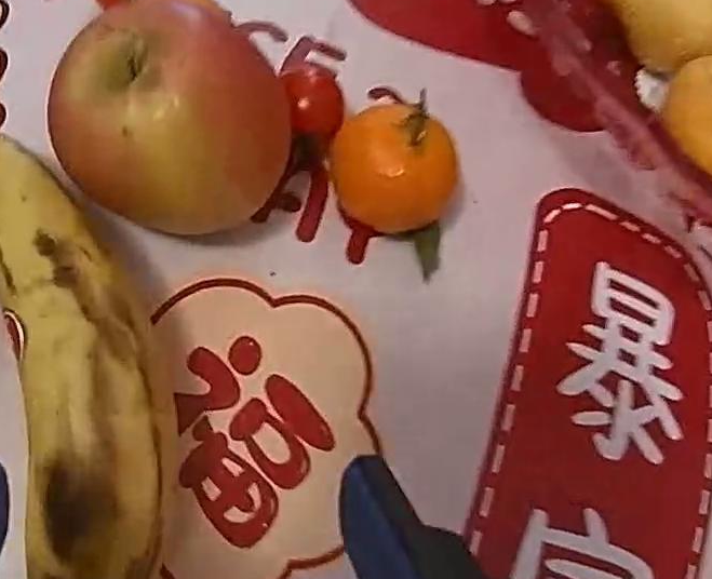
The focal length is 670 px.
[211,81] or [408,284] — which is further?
[408,284]

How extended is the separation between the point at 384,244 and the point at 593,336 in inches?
3.11

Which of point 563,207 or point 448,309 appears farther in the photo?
point 563,207

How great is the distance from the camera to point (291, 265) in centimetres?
19.5

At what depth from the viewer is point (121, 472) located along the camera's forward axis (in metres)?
0.128

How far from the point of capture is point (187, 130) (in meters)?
0.147

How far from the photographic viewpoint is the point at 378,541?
0.100 m

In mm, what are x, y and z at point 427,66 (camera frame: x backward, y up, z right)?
(-250, 86, 31)

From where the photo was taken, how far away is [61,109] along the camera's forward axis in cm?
15.1

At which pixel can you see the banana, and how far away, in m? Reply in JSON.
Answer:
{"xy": [79, 373], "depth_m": 0.131}

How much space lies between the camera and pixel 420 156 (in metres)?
0.184

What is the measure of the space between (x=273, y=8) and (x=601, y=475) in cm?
20.6

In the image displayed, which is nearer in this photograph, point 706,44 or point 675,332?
point 675,332

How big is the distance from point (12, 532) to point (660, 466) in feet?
0.653

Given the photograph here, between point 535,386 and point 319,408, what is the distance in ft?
0.230

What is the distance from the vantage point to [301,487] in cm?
16.8

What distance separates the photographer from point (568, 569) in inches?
7.01

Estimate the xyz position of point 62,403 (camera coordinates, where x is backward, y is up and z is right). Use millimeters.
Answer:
(-128, -25, -61)
